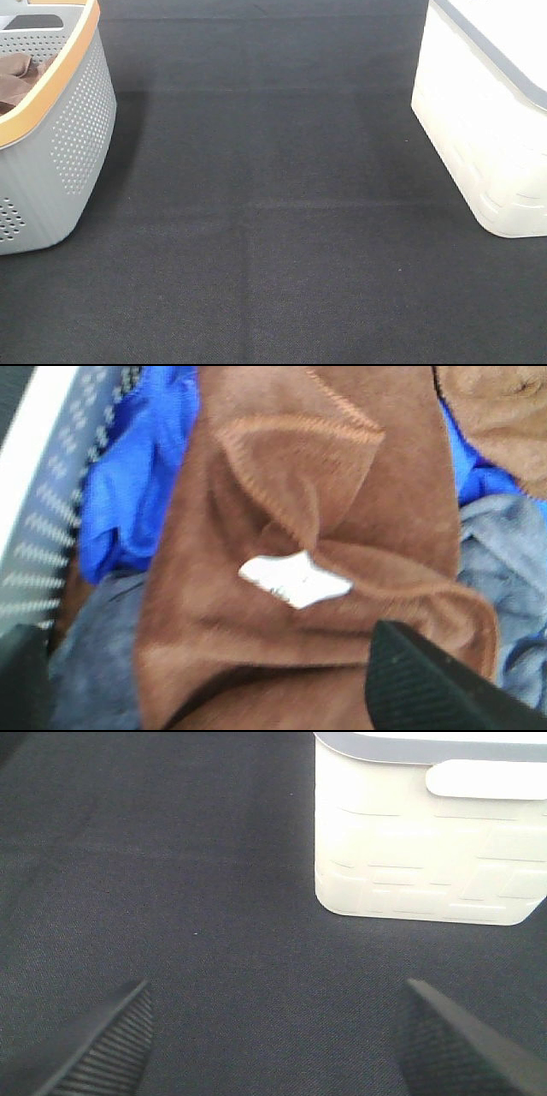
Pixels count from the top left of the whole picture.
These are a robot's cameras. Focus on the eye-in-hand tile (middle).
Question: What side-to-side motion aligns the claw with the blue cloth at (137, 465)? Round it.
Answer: Probably 1 inch left.

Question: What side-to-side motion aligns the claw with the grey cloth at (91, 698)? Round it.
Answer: Probably 2 inches left.

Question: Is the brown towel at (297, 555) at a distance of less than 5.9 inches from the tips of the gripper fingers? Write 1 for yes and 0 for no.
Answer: 1

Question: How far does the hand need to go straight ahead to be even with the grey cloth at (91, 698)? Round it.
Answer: Approx. 4 inches.

